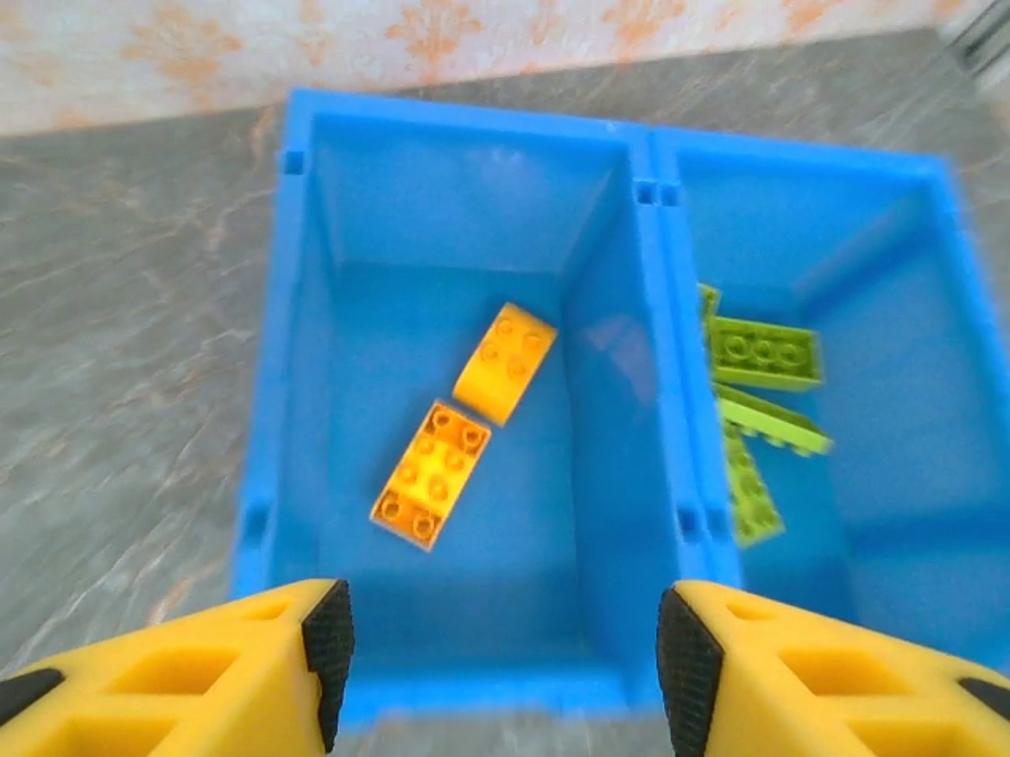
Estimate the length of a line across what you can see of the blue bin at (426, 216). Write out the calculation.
Physical span ≈ 24.3 cm
Edge pixels: (611, 713), (669, 129)
Span in the image = sqrt((669 - 611)^2 + (713 - 129)^2) = 587 px
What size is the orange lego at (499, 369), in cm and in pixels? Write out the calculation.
Physical span ≈ 5.8 cm
Edge pixels: (476, 410), (531, 316)
Span in the image = sqrt((531 - 476)^2 + (410 - 316)^2) = 109 px
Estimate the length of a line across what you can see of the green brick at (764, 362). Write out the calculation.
Physical span ≈ 3.6 cm
Edge pixels: (761, 387), (769, 326)
Span in the image = sqrt((769 - 761)^2 + (387 - 326)^2) = 62 px
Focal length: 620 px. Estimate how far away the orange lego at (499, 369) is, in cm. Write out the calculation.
Depth = focal length * physical span / span in the image = 620 * 5.8 / 109 = 33.0 cm
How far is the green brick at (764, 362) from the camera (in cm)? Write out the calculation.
Depth = focal length * physical span / span in the image = 620 * 3.6 / 62 = 36.0 cm
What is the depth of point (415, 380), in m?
0.327
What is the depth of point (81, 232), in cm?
32.7
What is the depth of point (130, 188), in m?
0.340
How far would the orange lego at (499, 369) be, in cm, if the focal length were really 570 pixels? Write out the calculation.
Depth = focal length * physical span / span in the image = 570 * 5.8 / 109 = 30.3 cm
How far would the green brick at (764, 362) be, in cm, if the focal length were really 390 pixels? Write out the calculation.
Depth = focal length * physical span / span in the image = 390 * 3.6 / 62 = 22.6 cm
